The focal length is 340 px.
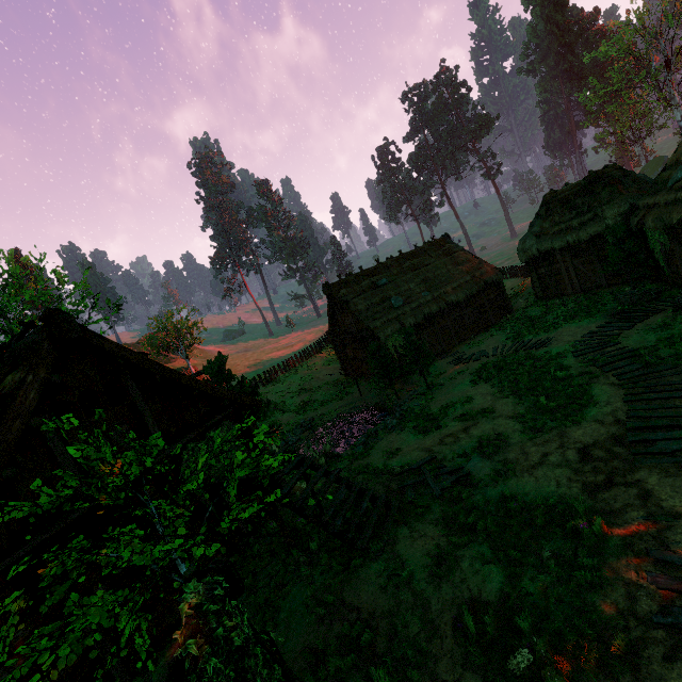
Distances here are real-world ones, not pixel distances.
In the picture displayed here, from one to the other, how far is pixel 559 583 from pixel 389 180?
7750cm

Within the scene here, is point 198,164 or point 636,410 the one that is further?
point 198,164

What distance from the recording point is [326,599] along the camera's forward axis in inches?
279

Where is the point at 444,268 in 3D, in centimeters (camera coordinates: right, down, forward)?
(816, -573, 2678)

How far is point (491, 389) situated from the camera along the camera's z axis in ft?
46.8

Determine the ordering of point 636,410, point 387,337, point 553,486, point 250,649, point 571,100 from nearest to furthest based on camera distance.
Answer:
point 250,649, point 553,486, point 636,410, point 387,337, point 571,100

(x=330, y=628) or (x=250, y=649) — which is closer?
(x=250, y=649)

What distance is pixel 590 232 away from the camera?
1919 centimetres

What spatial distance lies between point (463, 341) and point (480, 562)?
2037 cm

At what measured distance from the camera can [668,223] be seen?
13.8 m

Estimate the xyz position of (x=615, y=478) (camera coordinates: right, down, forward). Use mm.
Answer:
(5693, 2863, 7074)

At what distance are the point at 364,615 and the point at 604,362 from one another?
11.1 meters

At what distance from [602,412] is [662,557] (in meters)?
4.92

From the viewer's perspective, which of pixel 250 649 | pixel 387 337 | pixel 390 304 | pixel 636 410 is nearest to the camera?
pixel 250 649

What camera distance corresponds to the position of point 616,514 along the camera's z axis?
633 cm

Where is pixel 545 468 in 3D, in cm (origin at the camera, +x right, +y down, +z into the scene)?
(499, 312, 834)

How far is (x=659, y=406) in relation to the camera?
8695 millimetres

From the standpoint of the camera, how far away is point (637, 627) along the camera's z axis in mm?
4586

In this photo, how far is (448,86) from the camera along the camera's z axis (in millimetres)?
68688

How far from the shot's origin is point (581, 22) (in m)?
56.9

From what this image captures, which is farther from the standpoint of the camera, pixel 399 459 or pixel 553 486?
pixel 399 459

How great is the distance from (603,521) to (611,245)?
647 inches

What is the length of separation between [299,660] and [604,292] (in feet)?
73.2
